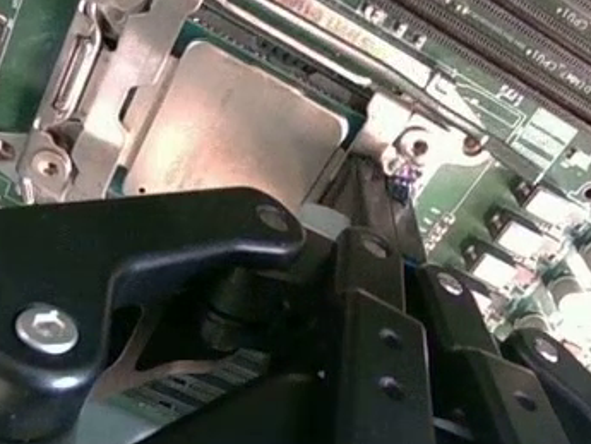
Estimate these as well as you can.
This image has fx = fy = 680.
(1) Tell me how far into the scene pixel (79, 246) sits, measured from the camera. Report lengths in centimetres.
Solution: 9
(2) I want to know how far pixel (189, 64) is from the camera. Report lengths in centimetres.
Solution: 14
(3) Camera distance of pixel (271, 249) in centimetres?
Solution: 11
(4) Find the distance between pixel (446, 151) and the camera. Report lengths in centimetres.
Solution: 15
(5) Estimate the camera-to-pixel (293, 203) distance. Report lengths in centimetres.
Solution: 16
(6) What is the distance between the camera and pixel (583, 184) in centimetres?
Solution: 16
